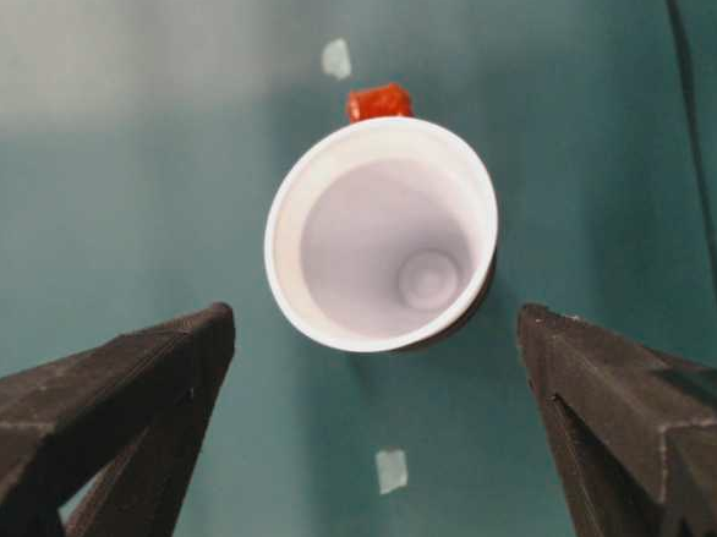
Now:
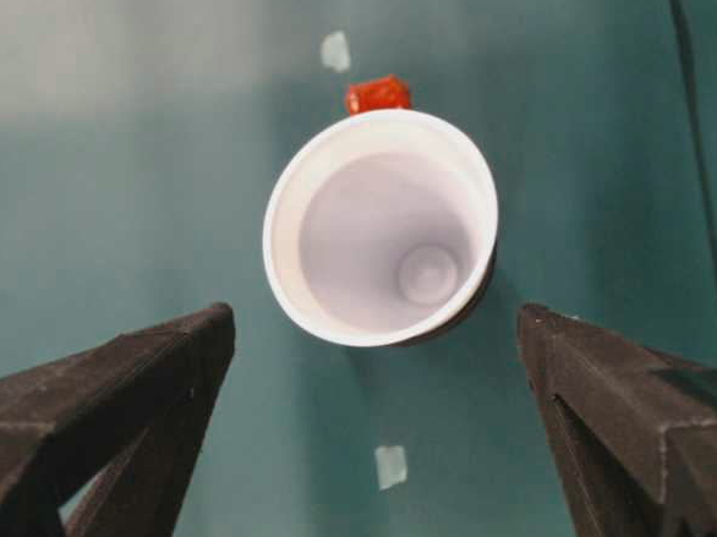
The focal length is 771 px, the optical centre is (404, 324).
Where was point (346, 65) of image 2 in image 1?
[347, 73]
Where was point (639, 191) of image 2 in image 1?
[637, 197]
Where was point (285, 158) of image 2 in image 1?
[287, 164]
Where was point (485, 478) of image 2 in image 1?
[484, 482]
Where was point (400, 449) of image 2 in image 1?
[401, 454]
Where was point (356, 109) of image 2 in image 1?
[357, 116]
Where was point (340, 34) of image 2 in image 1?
[341, 43]
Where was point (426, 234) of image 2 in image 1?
[426, 240]
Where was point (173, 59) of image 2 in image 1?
[176, 66]
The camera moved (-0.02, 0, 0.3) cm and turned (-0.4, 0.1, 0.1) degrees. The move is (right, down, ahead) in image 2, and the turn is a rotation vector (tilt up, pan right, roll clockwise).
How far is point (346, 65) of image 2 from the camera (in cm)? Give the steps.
Same point in image 1: (347, 73)
Lens distortion: small
With the camera's turn undone = (347, 73) rotated by (0.4, -0.1, -0.1) degrees = (345, 67)
Shift in y = 67 - 65 = 2 px, too small to triangulate
Estimated depth: about 33.2 cm
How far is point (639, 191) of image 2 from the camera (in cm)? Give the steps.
Same point in image 1: (637, 197)
Lens distortion: small
With the camera's turn undone = (637, 197) rotated by (0.4, -0.1, -0.1) degrees = (636, 191)
Shift in x = 636 - 639 = -3 px, too small to triangulate
Estimated depth: about 32.6 cm
